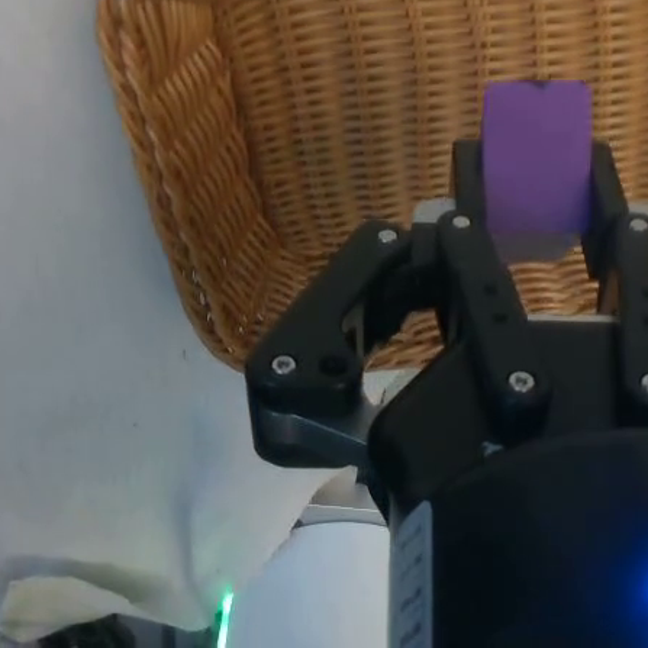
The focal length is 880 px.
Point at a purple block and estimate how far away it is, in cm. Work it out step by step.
Location: (537, 129)
Edge pixels: (537, 81), (537, 232)
Size in the image = 232 - 81 = 151 px
Actual size ~ 3.6 cm
Distance = focal length * actual size / size in the image = 880 * 3.6 / 151 = 21.0 cm
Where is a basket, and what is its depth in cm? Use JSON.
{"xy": [299, 89], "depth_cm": 36.6}
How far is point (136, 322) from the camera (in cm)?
45.7
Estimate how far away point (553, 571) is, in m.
0.10
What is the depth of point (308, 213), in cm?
40.2
